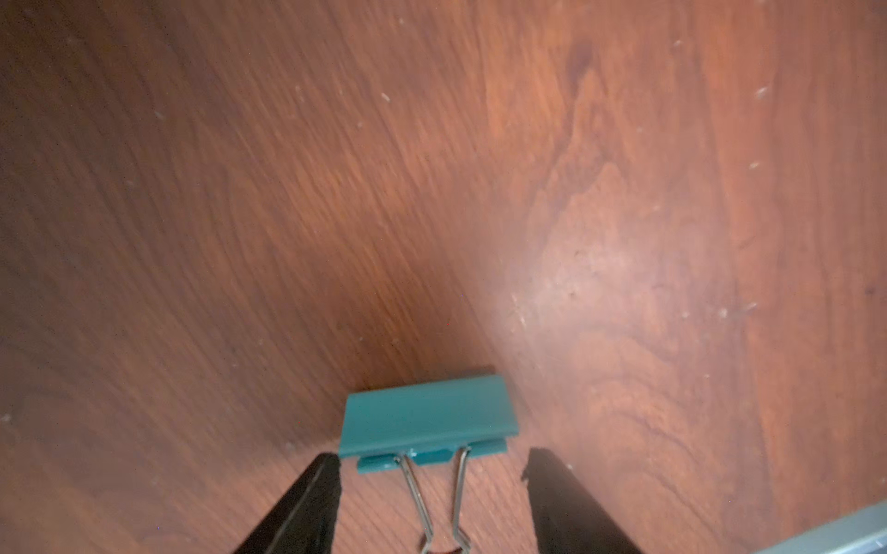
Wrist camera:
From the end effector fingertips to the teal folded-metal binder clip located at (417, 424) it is 0.013 m.
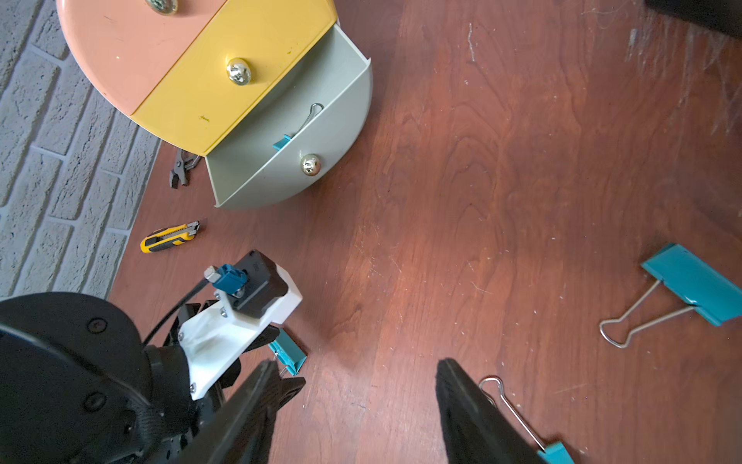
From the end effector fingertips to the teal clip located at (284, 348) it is 0.245 m.
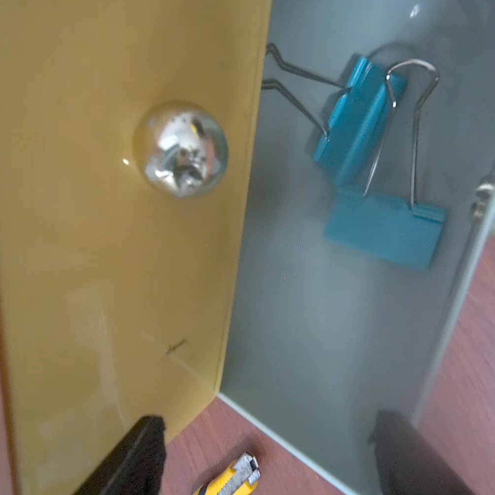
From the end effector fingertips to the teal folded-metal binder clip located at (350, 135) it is 0.147 m.
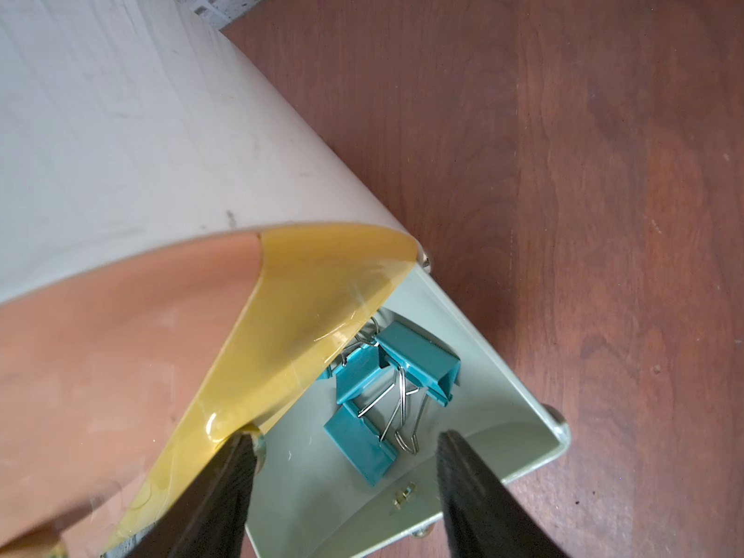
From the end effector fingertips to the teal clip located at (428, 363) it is 0.108 m.
